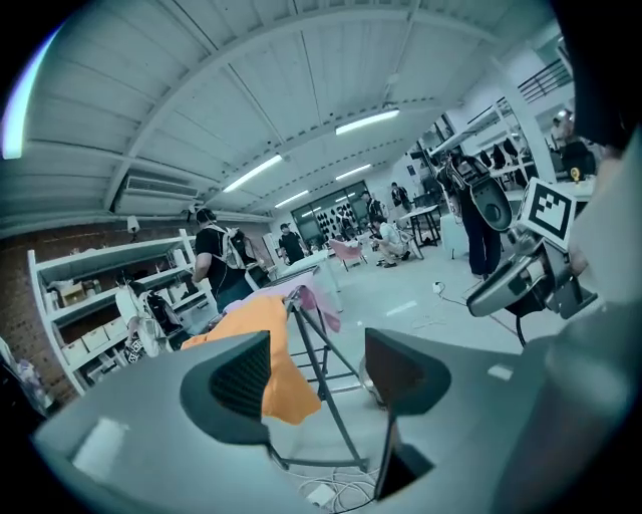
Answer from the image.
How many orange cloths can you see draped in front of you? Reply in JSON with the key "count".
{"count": 1}

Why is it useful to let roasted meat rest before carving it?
Resting lets the juices settle back through the meat, so less runs out when it is cut.

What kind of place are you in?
A large indoor workshop or studio

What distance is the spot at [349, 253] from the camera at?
Around 3.51 m.

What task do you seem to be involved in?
Handling cloth or clothes on a rack

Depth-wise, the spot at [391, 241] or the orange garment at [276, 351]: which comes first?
The orange garment at [276, 351].

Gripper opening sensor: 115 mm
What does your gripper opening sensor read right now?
My gripper opening sensor reads 115 mm.

